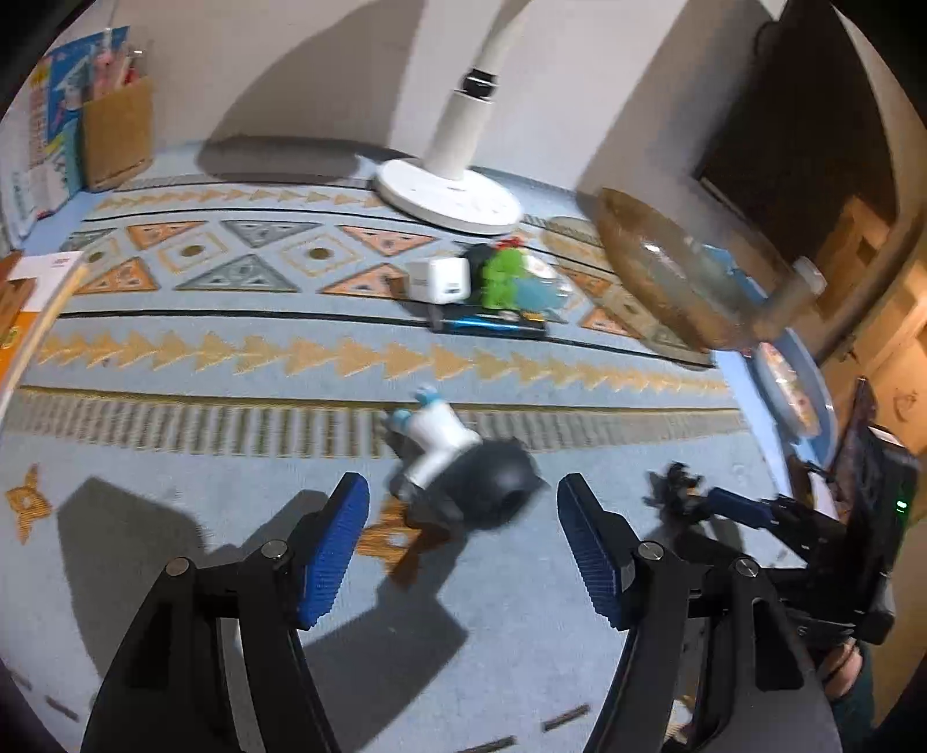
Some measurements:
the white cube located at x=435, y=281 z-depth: 20.1 cm
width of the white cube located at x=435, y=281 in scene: 3.8 cm
